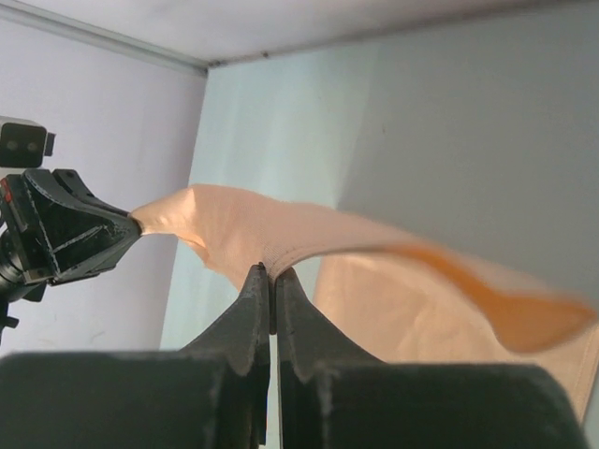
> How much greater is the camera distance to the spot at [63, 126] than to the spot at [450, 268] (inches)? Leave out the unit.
17.3
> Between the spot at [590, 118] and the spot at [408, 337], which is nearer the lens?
spot at [590, 118]
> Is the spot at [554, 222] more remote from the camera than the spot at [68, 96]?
no
